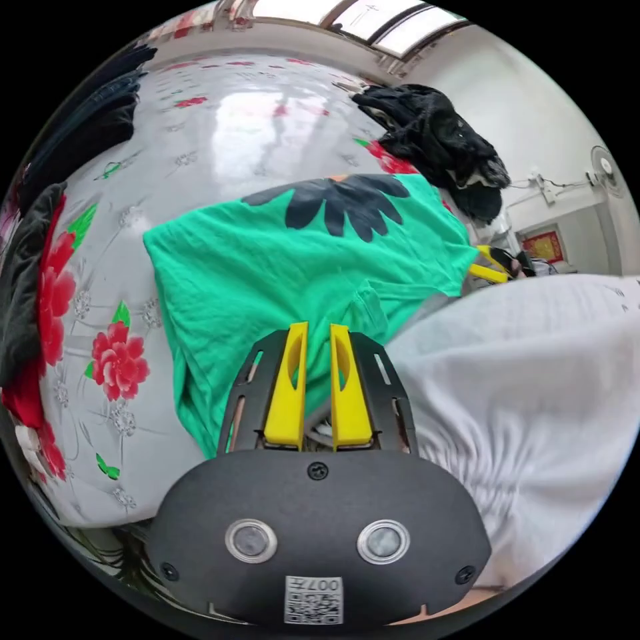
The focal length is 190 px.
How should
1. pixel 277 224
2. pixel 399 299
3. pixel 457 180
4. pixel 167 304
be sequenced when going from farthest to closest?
pixel 457 180 → pixel 399 299 → pixel 277 224 → pixel 167 304

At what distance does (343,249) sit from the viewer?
18.8 centimetres

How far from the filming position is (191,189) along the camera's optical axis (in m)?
0.15

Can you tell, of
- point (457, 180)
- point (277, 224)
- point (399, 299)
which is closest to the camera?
point (277, 224)

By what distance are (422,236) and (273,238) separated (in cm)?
23.6

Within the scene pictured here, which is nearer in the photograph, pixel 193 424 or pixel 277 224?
pixel 193 424

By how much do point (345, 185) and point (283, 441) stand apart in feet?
0.90

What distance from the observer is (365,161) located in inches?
11.37

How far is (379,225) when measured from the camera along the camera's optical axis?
225 millimetres

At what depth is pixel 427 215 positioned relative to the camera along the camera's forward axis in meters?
0.26

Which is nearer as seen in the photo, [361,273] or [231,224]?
[231,224]

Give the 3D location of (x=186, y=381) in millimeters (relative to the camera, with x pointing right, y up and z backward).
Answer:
(-115, -47, -132)

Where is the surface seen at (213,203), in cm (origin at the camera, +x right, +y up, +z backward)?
(-12.3, 13.9, -16.6)

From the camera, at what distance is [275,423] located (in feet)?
0.21

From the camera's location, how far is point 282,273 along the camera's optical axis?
162 millimetres

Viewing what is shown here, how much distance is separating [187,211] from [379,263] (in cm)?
23.0

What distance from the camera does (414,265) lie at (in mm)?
232

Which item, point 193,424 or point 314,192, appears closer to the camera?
point 193,424

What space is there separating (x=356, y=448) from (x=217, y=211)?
8.14 inches

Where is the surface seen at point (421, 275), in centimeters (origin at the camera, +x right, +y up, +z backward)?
(13.9, 7.0, -23.6)

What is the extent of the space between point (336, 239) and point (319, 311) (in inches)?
3.17

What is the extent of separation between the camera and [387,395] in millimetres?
76

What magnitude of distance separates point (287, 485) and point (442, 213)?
0.43 metres
